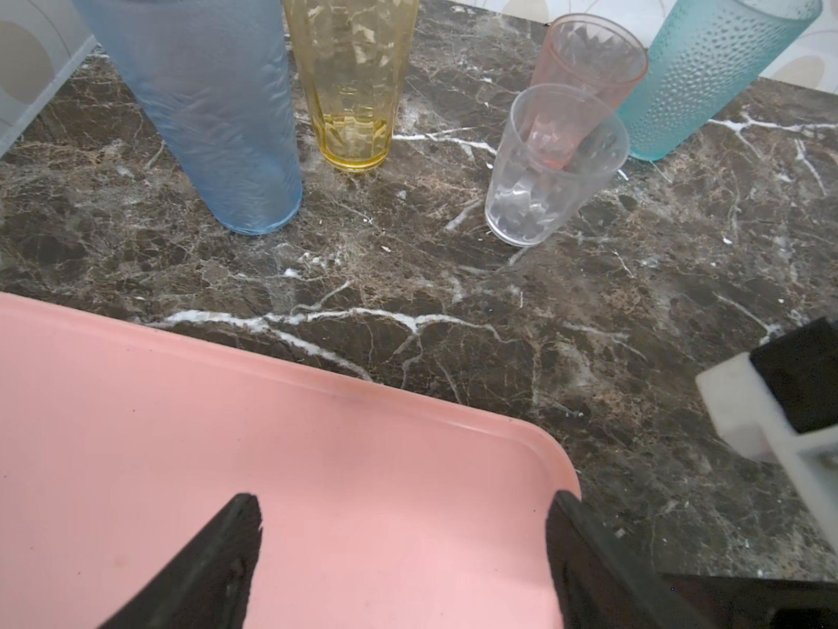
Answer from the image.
If I push the tray @ 88,431 from its left side, will it move away from the centre or toward the centre of the photo?
a) away from the centre b) toward the centre
Answer: b)
Pushing the tray @ 88,431 rightward: does that bring it nearer the image centre?
a) no b) yes
Answer: b)
